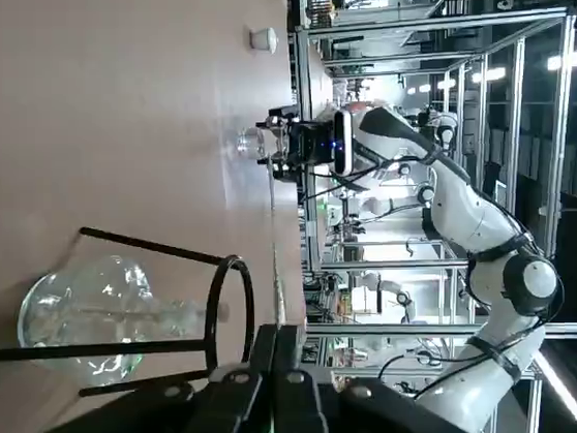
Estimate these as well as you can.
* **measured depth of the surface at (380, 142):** 77.7 centimetres
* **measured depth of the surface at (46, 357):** 19.4 centimetres
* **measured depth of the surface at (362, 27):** 183.2 centimetres
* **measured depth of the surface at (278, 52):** 108.4 centimetres
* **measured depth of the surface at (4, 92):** 23.2 centimetres
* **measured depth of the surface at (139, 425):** 9.3 centimetres
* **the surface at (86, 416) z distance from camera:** 9.4 centimetres
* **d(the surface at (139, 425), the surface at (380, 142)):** 74.2 centimetres
